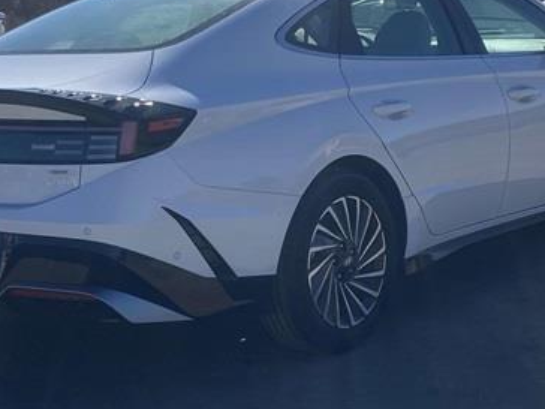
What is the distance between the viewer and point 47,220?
3807 mm

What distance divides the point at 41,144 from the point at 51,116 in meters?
0.11

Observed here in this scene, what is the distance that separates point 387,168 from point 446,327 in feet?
2.62

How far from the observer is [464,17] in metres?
5.44

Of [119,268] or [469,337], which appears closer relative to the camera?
[119,268]

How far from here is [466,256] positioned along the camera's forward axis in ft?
20.4

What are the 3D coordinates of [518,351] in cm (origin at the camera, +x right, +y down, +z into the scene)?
(102, 61, 462)

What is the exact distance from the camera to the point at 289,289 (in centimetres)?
430

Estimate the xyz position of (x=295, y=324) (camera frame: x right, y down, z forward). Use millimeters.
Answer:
(91, 468, 4363)

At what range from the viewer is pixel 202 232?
3949 millimetres

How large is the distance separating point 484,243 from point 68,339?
8.73ft

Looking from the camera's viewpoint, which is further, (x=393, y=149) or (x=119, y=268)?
(x=393, y=149)

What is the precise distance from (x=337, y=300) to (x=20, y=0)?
55011 mm

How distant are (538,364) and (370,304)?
0.73m

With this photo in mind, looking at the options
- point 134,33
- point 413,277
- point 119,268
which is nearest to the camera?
point 119,268

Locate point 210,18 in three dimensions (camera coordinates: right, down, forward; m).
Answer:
(-0.25, -0.76, 4.47)

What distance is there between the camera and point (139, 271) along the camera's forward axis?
383 cm

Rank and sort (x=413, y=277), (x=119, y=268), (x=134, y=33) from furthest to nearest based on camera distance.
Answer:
(x=413, y=277) → (x=134, y=33) → (x=119, y=268)

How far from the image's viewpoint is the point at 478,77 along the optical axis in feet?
17.3

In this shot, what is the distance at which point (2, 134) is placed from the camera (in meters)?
3.96

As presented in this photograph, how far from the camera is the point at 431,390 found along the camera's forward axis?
4.21m

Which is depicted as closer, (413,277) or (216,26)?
(216,26)

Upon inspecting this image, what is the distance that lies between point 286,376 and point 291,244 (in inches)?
20.8
